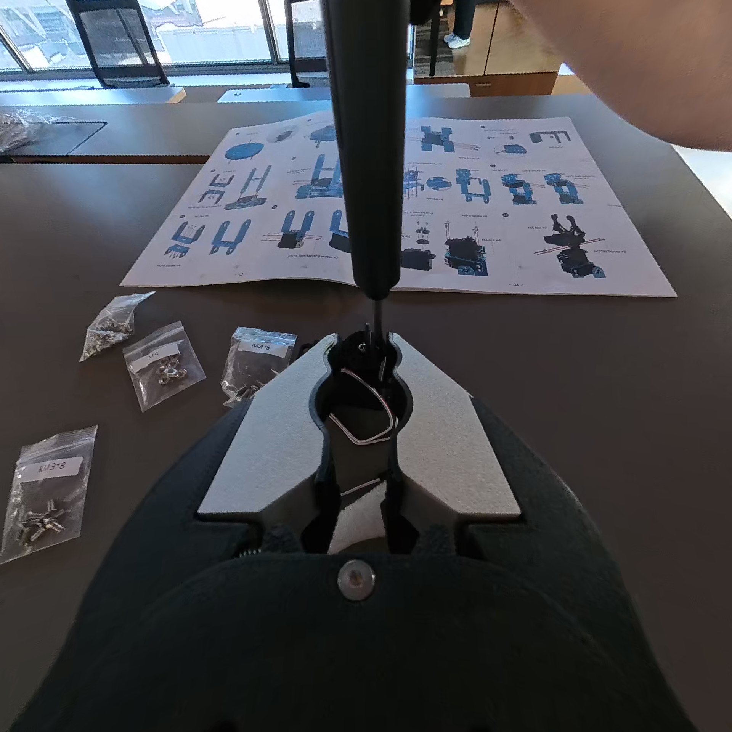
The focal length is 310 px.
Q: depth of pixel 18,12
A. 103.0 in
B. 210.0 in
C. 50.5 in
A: A
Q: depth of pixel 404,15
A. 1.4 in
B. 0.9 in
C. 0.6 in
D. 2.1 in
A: D
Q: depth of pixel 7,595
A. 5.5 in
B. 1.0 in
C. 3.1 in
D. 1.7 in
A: A
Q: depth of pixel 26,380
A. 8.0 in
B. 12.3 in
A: A
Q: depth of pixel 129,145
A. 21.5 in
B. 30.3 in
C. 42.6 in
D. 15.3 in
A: D
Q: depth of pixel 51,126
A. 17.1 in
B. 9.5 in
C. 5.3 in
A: A
